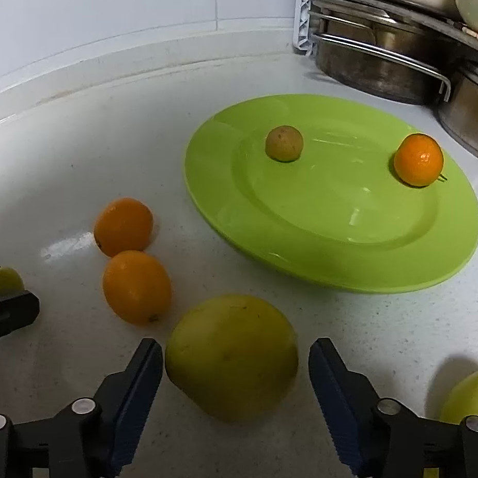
How wide do my fingers need to spread to hold the small tan fruit located at (283, 141)?
A. 28 mm B. 16 mm
Answer: A
What distance is the plate located at (333, 216) from the camera at?
A. 193 mm B. 392 mm
Answer: A
Quick one: depth of the small tan fruit located at (283, 141)?
A. 107 mm B. 213 mm
Answer: B
